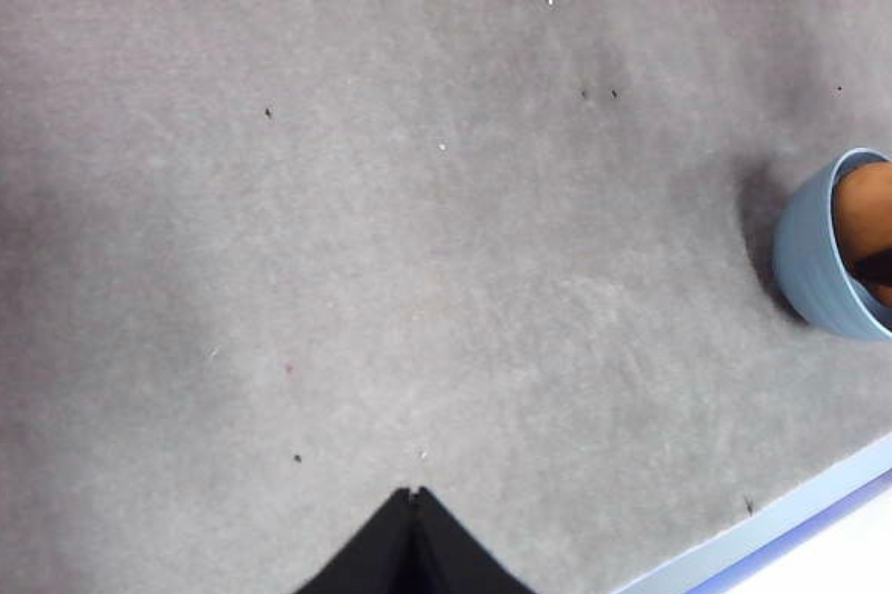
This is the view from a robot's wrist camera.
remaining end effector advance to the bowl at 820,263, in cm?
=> 29.2 cm.
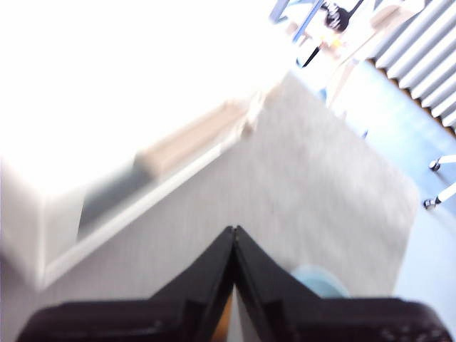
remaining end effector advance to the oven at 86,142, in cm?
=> 12.5 cm.
